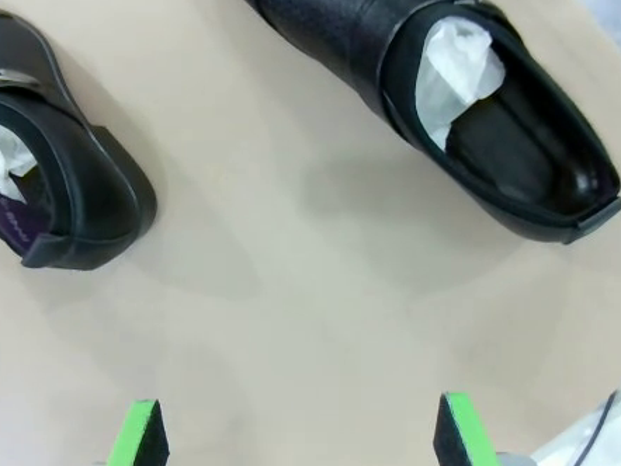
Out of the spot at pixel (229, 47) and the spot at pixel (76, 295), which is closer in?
the spot at pixel (229, 47)
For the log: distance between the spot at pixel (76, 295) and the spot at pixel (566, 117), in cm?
34.6 cm
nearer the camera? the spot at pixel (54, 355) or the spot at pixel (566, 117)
the spot at pixel (566, 117)
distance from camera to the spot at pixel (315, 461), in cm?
35.7 cm
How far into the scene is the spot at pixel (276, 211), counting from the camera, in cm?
32.0 cm
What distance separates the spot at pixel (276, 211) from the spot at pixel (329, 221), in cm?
3.4 cm
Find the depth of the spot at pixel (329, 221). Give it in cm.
31.5 cm
